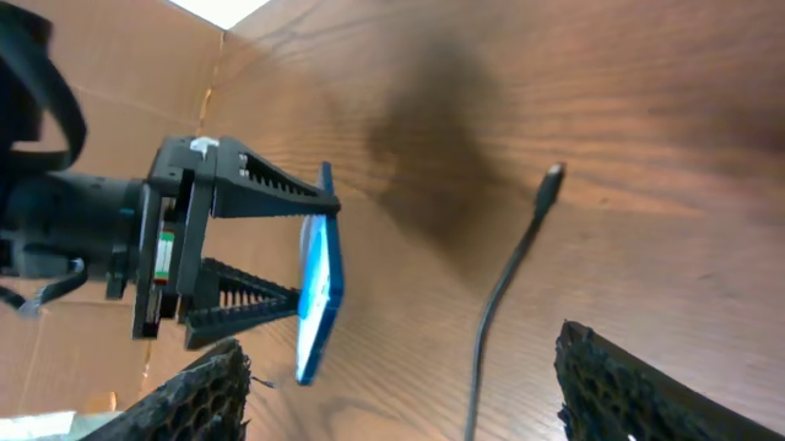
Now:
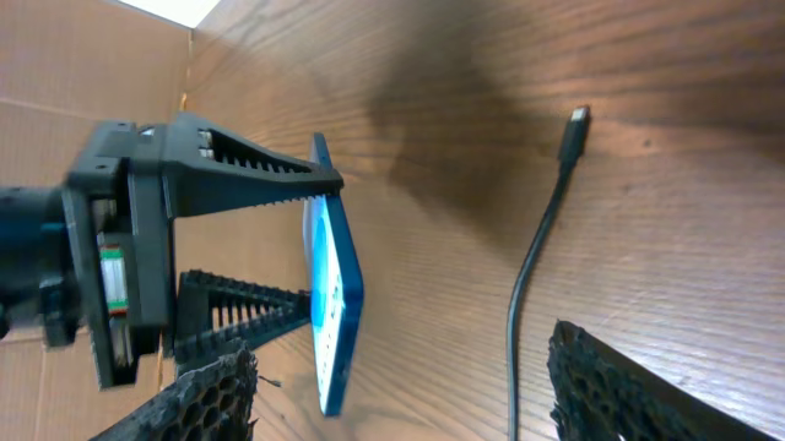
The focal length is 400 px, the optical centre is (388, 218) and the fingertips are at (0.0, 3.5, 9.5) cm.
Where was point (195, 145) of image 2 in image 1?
[237, 165]
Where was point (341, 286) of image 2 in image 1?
[328, 284]
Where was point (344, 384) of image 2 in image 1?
[319, 356]
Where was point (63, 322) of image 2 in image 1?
[121, 281]
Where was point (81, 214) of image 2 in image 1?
[153, 206]
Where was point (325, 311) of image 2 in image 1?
[311, 304]
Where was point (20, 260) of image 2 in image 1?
[101, 231]
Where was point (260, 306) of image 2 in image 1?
[258, 295]
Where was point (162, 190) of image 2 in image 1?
[213, 197]
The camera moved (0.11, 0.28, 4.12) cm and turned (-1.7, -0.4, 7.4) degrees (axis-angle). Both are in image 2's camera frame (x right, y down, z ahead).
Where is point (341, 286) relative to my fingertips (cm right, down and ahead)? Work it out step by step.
Match in image 1: (328, 284)
Lens distortion: small
Corrected for the turn = (328, 284) rotated by (1.7, 0.4, -7.4) degrees = (339, 279)
Parallax in y = 279 - 286 = -7 px, too small to triangulate
Depth by eye ≈ 13.8 cm
Right of the camera = (x - centre x) × depth / focal length = (341 - 388) × 13.8 / 400 = -1.6 cm
Down from the camera = (y - centre y) × depth / focal length = (286 - 218) × 13.8 / 400 = 2.3 cm
From the fingertips = (right, down, depth) - fingertips = (-1.6, 2.3, 13.8) - (0.0, 3.5, 9.5) = (-1.6, -1.2, 4.3) cm
Would closing now pinch that exact spot? no
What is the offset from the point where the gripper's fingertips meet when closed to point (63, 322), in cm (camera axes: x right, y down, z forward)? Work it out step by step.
Match in image 1: (121, 281)
Lens distortion: small
Corrected for the turn = (121, 281) rotated by (1.7, 0.4, -7.4) degrees = (136, 302)
Parallax in x = 136 - 63 = 73 px
Pixels from centre = 136 - 388 = -252 px
Depth = (focal length × move right - pixels from centre × move ahead) / parallax = (400 × 0.11 - (-252) × 4.12) / 73 = (44 - (-1038.24)) / 73 = 1082.24 / 73 = 14.8 cm
Right of the camera ≈ -12.2 cm
Down from the camera ≈ 3.9 cm
From the fingertips = (right, down, depth) - fingertips = (-12.2, 3.9, 14.8) - (0.0, 3.5, 9.5) = (-12.2, 0.4, 5.3) cm
Would closing now pinch that exact spot? no
